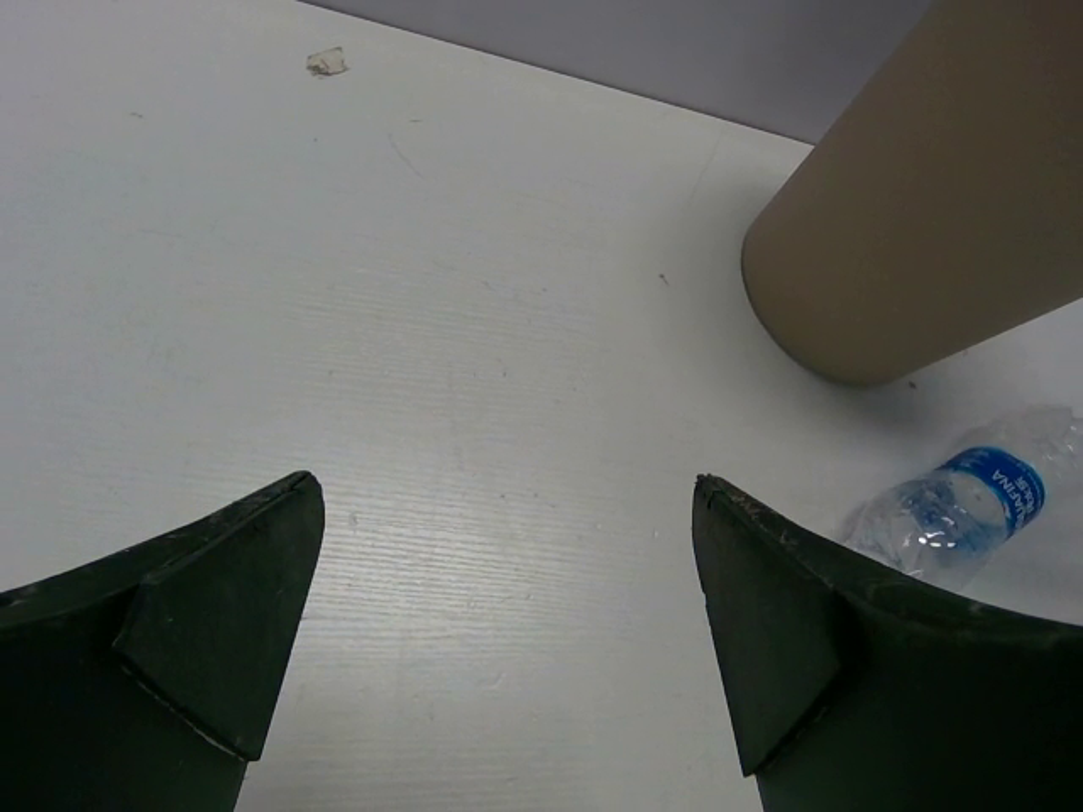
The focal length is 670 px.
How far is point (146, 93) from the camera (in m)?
0.389
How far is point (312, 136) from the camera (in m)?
0.412
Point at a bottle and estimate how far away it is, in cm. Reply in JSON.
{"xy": [938, 525], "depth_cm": 38.2}
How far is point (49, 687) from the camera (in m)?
0.066
